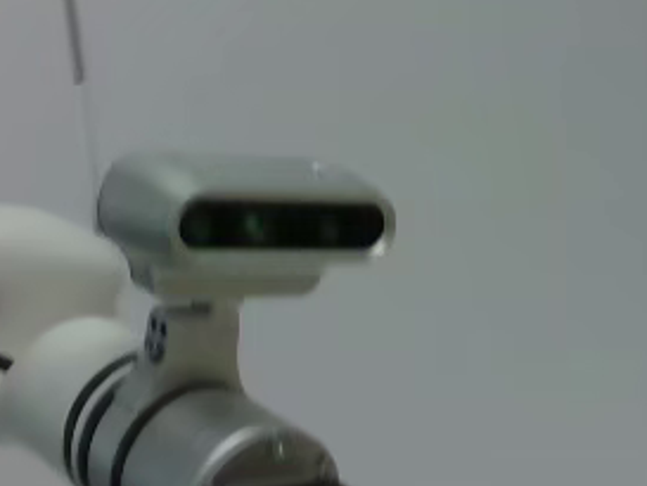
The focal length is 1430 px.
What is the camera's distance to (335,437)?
94.0 cm

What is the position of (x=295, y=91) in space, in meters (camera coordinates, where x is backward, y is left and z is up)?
(-0.932, 0.019, 0.099)

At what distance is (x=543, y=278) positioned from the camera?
3.185 ft

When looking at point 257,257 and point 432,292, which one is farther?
point 432,292

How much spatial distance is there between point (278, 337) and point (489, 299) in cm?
14.5

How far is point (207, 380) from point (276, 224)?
64 mm

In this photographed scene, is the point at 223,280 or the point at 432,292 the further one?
the point at 432,292

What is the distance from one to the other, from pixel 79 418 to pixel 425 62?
0.474 metres

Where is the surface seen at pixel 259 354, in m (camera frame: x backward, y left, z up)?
(-0.928, 0.041, -0.071)

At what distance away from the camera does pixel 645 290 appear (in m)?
0.987

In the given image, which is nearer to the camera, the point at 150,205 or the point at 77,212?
the point at 150,205

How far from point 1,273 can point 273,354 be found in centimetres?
34.8

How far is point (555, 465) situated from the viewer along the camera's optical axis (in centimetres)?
97.3

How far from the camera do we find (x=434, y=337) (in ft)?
3.132

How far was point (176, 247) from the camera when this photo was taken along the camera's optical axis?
0.487 m

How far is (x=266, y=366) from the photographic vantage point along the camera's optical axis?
92.9cm

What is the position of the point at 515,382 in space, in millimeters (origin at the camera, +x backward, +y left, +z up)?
(-967, -129, -95)

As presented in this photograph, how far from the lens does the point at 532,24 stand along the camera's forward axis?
96.7cm

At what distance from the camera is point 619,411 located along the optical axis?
98.4cm

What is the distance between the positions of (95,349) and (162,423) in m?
0.068

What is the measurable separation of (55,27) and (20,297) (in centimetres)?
33.5
